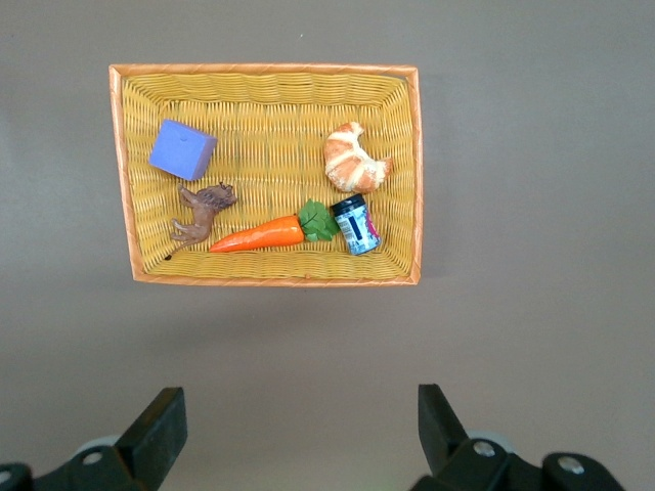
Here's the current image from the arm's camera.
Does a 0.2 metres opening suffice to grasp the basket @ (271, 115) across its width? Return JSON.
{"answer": false}
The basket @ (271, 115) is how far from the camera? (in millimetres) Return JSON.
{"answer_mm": 559}
